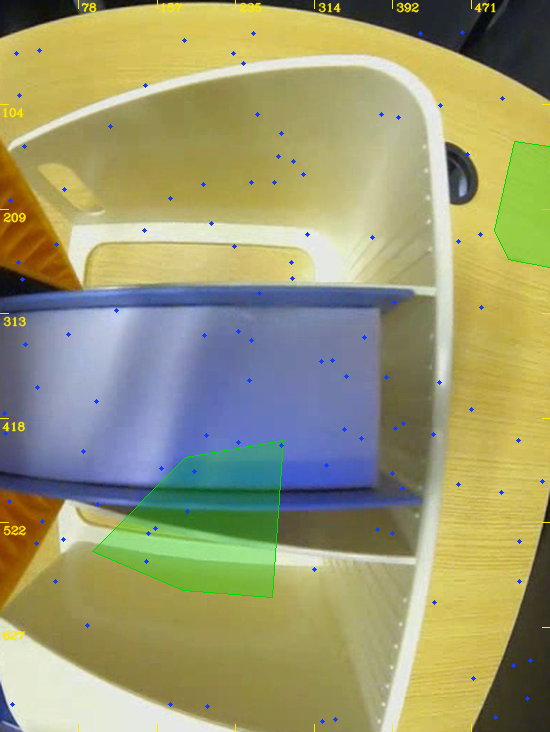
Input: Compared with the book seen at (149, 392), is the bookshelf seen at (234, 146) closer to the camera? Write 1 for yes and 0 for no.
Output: 0
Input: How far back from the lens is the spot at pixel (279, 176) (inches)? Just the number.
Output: 8.6
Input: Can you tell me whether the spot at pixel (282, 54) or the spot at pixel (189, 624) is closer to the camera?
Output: spot at pixel (189, 624)
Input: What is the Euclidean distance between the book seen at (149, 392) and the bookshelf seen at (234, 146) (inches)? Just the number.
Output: 5.8
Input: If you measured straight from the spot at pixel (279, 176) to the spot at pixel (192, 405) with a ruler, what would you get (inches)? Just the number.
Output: 6.6
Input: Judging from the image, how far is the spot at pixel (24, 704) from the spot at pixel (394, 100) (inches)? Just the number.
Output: 13.6
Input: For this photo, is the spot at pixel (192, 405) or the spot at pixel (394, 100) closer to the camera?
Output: spot at pixel (192, 405)
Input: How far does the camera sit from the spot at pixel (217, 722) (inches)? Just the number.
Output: 5.0
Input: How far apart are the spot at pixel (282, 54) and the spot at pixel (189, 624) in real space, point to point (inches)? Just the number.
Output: 15.8
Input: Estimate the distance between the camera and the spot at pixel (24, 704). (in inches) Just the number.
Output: 6.1
